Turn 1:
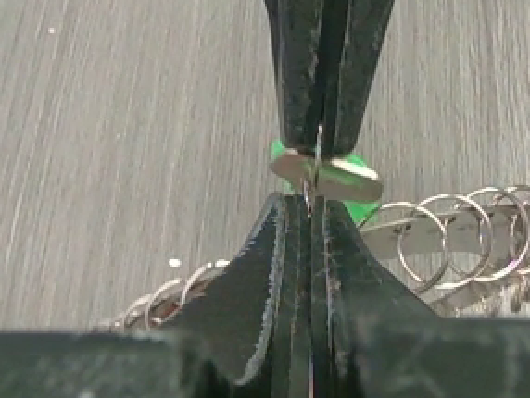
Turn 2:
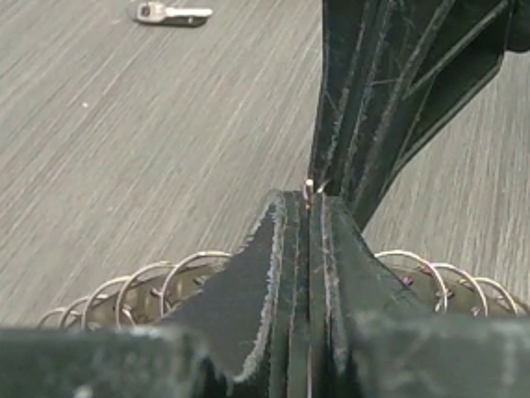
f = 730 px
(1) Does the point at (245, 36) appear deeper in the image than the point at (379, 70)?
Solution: yep
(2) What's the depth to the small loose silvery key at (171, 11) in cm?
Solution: 52.4cm
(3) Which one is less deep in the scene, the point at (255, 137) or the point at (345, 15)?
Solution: the point at (345, 15)
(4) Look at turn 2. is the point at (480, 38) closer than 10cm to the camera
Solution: nope
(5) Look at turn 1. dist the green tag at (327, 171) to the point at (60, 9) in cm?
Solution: 35.0cm
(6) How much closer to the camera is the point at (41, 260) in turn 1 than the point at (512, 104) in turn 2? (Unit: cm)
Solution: 8.7cm
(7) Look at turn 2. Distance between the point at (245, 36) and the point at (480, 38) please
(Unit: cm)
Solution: 33.5cm
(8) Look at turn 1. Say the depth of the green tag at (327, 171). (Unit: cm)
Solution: 14.2cm
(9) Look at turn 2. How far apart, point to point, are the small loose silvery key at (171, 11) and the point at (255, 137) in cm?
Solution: 14.5cm
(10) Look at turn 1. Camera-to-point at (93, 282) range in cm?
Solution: 37.5cm
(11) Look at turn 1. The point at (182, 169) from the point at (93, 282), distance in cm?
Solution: 7.1cm
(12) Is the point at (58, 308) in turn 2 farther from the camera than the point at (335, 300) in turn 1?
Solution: yep
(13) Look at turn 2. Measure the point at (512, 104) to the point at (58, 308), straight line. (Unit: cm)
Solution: 30.9cm
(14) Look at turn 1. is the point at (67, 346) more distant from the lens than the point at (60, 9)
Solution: nope
